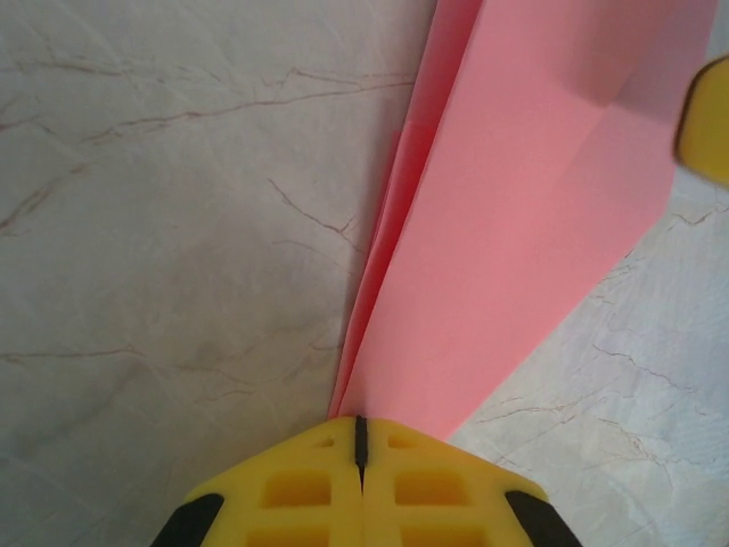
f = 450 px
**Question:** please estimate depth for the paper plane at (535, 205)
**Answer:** about 4.2 inches

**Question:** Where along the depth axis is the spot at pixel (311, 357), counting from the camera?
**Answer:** about 3.3 inches

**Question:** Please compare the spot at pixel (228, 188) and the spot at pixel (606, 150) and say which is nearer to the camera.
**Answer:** the spot at pixel (228, 188)

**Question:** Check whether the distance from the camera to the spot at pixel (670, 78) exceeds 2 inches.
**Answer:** yes

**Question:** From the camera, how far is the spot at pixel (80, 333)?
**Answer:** about 2.4 inches

